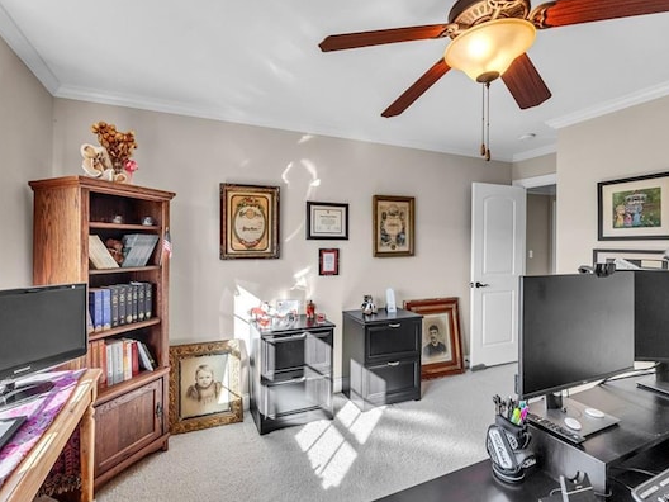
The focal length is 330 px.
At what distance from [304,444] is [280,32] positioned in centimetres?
265

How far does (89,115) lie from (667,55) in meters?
3.85

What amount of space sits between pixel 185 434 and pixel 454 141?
374cm

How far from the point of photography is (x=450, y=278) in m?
3.93

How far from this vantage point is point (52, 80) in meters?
2.14

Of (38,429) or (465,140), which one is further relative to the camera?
(465,140)

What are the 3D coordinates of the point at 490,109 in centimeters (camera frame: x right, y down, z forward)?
(132, -120, 286)

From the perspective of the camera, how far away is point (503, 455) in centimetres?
97

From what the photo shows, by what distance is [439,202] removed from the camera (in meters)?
3.88

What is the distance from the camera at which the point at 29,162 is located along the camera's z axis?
194 centimetres

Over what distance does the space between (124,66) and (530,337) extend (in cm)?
262

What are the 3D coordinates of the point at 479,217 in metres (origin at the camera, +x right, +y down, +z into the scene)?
(1.66, -0.39, 3.91)

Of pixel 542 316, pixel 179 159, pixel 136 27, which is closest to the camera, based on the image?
pixel 542 316

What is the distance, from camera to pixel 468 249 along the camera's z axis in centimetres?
404

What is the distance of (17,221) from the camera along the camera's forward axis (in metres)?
1.79

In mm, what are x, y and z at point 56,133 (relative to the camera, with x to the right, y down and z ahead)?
(-1987, -837, 2272)

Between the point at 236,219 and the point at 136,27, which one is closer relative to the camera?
the point at 136,27

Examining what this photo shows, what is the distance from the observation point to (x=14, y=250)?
5.80ft

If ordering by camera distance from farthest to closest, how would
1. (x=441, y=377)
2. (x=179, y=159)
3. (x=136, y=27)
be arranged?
(x=441, y=377), (x=179, y=159), (x=136, y=27)

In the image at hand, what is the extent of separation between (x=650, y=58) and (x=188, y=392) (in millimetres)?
3906

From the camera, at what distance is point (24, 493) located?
2.93 feet

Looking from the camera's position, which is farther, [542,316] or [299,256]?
[299,256]

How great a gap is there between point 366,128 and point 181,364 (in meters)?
2.67
